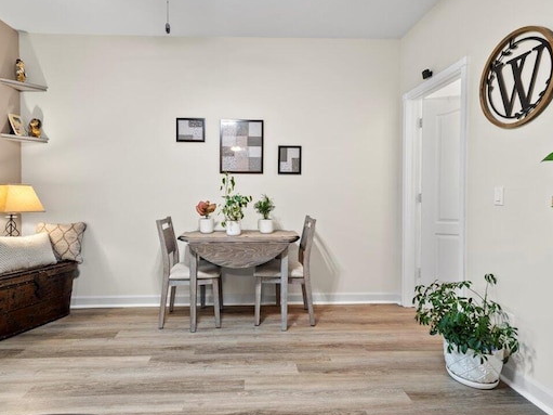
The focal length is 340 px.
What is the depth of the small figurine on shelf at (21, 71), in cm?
308.8
